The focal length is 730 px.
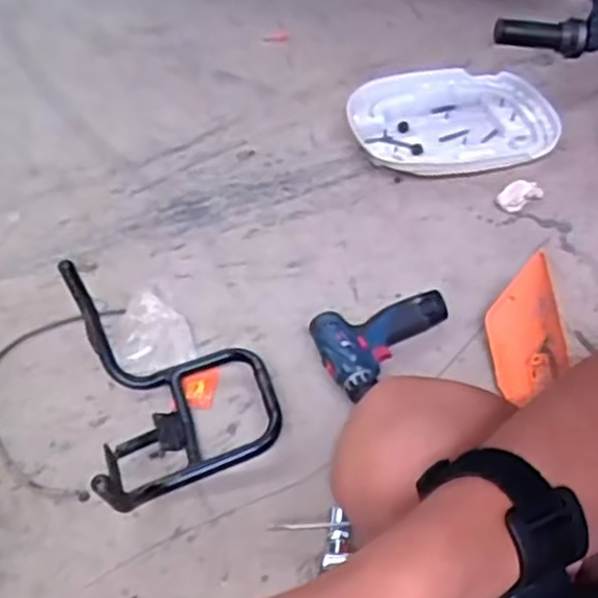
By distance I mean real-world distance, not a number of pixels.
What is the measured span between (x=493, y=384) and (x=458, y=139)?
51.1cm

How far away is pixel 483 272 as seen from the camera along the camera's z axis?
3.621 ft

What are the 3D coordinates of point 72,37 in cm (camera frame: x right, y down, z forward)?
(-42.5, -48.5, 163.9)

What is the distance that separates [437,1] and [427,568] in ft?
5.482

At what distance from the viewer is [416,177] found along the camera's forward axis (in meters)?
1.247

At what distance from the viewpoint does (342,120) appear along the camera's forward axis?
1.341 meters

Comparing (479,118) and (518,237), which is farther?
(479,118)

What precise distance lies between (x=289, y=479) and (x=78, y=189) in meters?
0.626

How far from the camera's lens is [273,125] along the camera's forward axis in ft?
4.511

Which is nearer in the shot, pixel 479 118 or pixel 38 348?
pixel 38 348

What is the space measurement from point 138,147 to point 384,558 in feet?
3.757

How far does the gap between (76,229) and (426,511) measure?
1020 mm

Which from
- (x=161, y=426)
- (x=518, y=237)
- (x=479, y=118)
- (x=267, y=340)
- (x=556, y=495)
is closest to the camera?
(x=556, y=495)

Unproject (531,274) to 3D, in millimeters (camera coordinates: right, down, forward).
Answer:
(317, -30, 981)

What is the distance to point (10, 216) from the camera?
3.924ft

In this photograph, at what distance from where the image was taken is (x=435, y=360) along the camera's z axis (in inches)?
38.88

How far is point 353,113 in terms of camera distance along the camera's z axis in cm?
132.7

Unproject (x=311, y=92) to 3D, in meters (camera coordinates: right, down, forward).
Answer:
(0.035, -0.374, 1.509)

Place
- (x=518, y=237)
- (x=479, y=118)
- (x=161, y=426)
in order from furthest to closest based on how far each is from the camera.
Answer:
(x=479, y=118), (x=518, y=237), (x=161, y=426)

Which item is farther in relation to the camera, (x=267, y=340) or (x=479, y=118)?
(x=479, y=118)

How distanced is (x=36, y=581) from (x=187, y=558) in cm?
16.1

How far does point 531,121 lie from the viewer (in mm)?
1345

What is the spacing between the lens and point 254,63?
152.5cm
